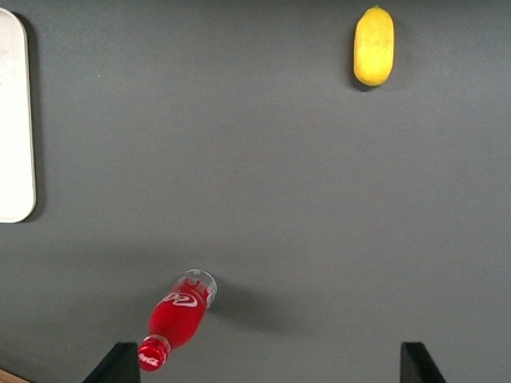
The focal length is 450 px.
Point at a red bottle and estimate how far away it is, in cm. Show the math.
Position in the image: (175, 318)
Opposite edges: (157, 306), (192, 335)
Apparent size = sqrt((192 - 157)**2 + (335 - 306)**2) = 45 px
Physical size ~ 5.0 cm
Distance from the camera = focal length * physical size / apparent size = 450 * 5.0 / 45 = 50.0 cm
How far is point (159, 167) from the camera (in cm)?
57.7
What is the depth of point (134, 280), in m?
0.603
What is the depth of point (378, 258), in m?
0.593
